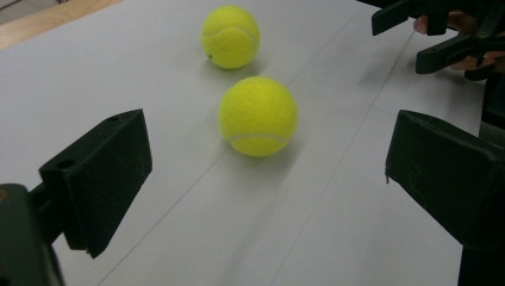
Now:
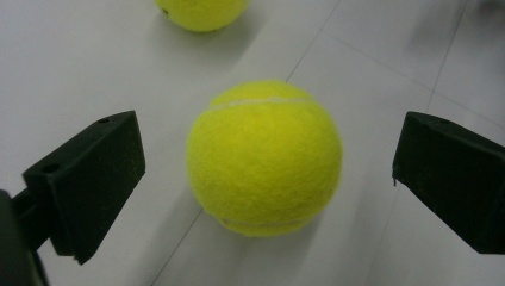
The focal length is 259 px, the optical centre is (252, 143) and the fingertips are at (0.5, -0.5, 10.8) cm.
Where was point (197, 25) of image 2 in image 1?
[227, 64]
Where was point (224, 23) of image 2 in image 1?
[243, 64]
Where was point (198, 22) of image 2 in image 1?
[228, 62]
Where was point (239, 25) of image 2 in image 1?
[251, 68]
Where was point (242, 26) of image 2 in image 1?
[252, 69]
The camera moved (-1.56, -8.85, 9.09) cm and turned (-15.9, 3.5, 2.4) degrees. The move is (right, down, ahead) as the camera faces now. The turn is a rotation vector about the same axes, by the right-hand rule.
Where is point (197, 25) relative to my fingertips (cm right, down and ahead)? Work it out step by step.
Same point in image 1: (227, 64)
Lens distortion: small
Corrected for the turn = (227, 64) rotated by (15.9, -3.5, -2.4) degrees = (201, -24)
Parallax in y = -24 - 25 = -49 px
Pixels from centre = -24 - 143 = -167 px
Depth = (focal length * move down - pixels from centre * move ahead) / parallax = (259 * (-8.85) - (-167) * 9.09) / (-49) = (-2292.15 - (-1518.03)) / (-49) = -774.12 / (-49) = 15.8 cm
Right of the camera = (x - centre x) * depth / focal length = (197 - 252) * 15.8 / 259 = -3.4 cm
Down from the camera = (y - centre y) * depth / focal length = (25 - 143) * 15.8 / 259 = -7.2 cm
From the fingertips = (right, down, depth) - fingertips = (-3.4, -7.2, 15.8) - (0.5, -0.5, 10.8) = (-3.9, -6.7, 5.0) cm
Between the fingers? no
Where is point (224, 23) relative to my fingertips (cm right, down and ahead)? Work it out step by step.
Same point in image 1: (243, 64)
Lens distortion: small
Corrected for the turn = (243, 64) rotated by (15.9, -3.5, -2.4) degrees = (219, -24)
Parallax in y = -24 - 23 = -47 px
Pixels from centre = -24 - 143 = -167 px
Depth = (focal length * move down - pixels from centre * move ahead) / parallax = (259 * (-8.85) - (-167) * 9.09) / (-47) = (-2292.15 - (-1518.03)) / (-47) = -774.12 / (-47) = 16.5 cm
Right of the camera = (x - centre x) * depth / focal length = (224 - 252) * 16.5 / 259 = -1.8 cm
Down from the camera = (y - centre y) * depth / focal length = (23 - 143) * 16.5 / 259 = -7.6 cm
From the fingertips = (right, down, depth) - fingertips = (-1.8, -7.6, 16.5) - (0.5, -0.5, 10.8) = (-2.3, -7.1, 5.7) cm
Between the fingers? no
